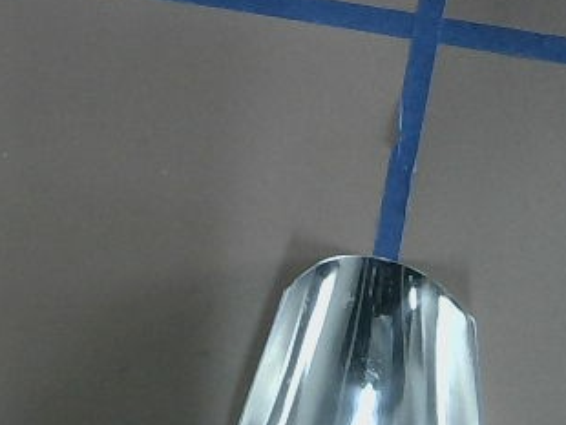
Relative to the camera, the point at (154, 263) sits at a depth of thirty-three centimetres.
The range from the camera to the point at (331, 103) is thirty-two centimetres.
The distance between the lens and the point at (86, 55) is thirty-two centimetres.
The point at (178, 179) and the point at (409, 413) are twelve centimetres apart.
